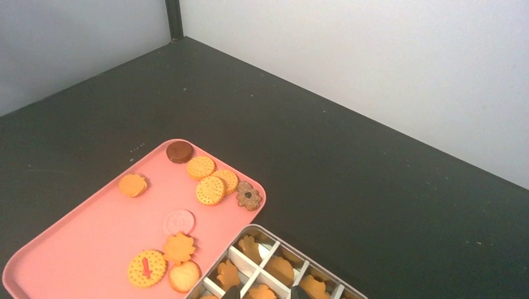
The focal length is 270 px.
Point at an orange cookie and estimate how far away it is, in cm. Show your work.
Pixel: (201, 164)
Opposite edges: (188, 173), (213, 161)
Size in pixels = √((213 − 188)² + (173 − 161)²) = 28 px
Physical size ≈ 4.7 cm
Depth = focal length × physical size ÷ size in pixels = 270 × 4.7 ÷ 28 = 45.3 cm
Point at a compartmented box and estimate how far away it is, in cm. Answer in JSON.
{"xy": [281, 268], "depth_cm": 34.9}
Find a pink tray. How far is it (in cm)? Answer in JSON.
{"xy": [70, 265], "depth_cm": 34.8}
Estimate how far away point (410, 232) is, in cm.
42.4
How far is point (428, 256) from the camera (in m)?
0.399
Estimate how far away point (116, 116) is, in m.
0.549
